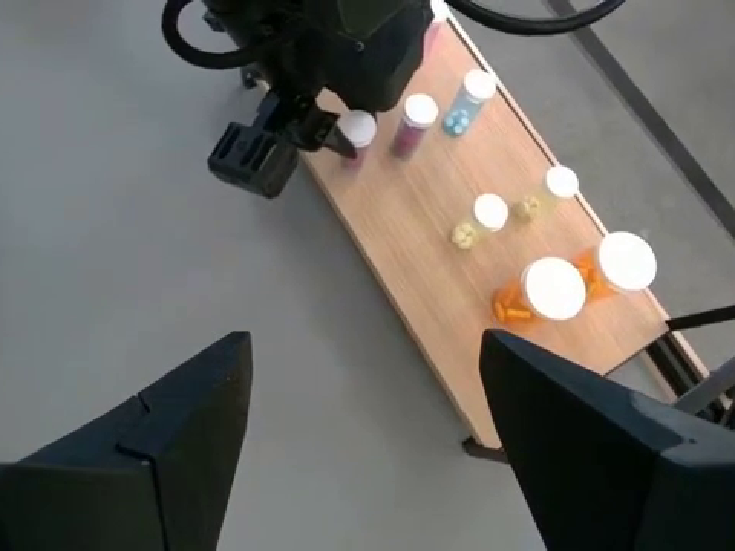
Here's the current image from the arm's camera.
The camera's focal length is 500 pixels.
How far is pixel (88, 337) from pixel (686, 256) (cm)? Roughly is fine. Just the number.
158
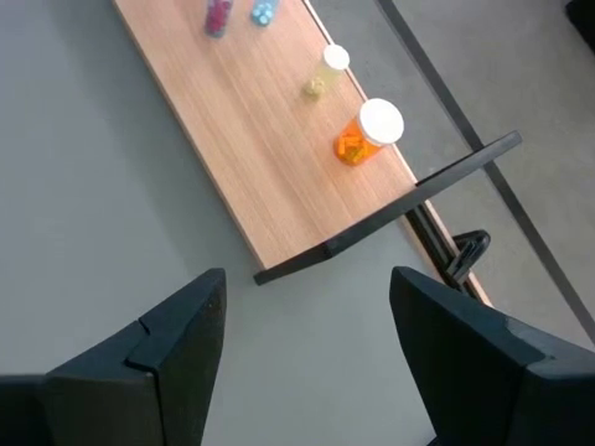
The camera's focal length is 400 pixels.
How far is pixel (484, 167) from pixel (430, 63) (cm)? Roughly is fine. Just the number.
48
